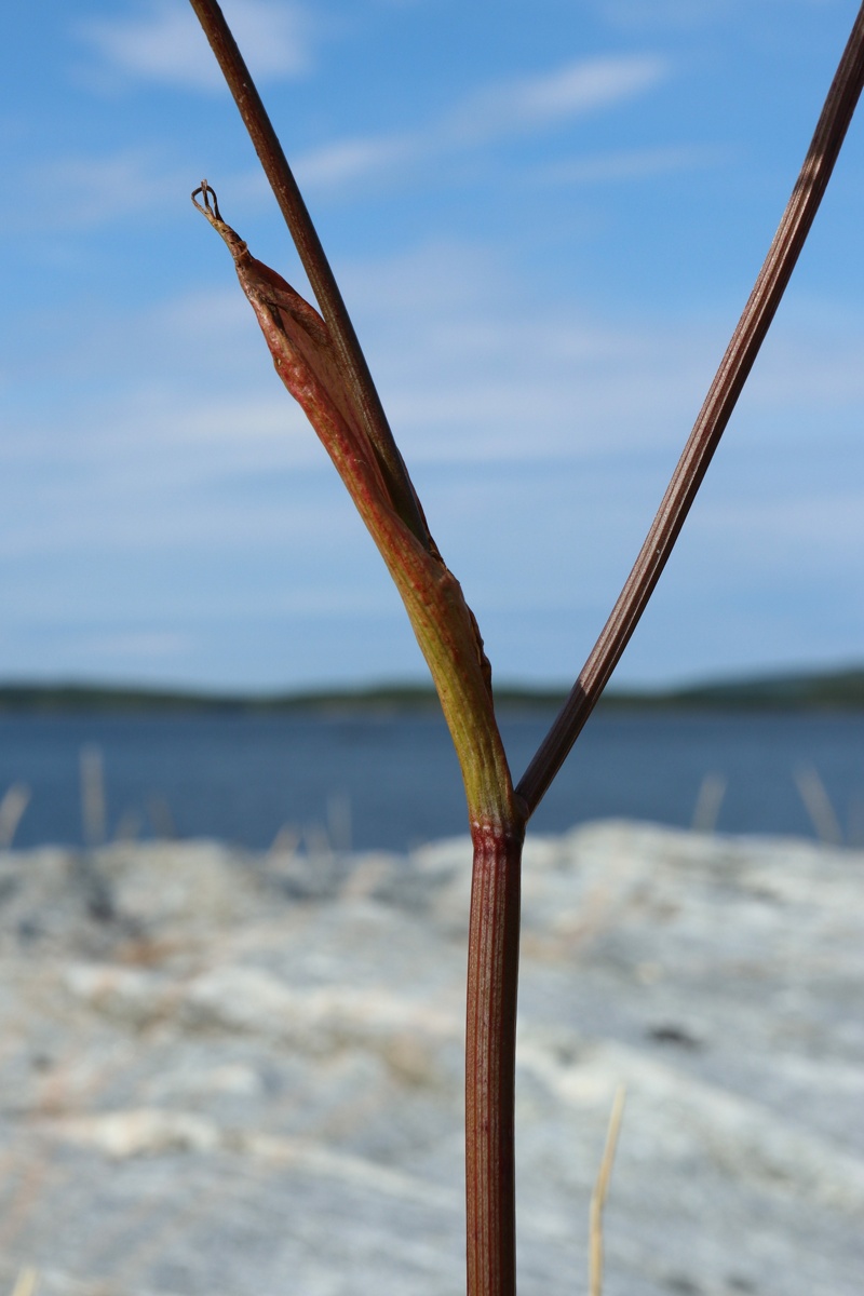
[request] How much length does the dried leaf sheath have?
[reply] close to 5.0 centimeters
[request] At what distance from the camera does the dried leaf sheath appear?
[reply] 12.8 centimeters, roughly.
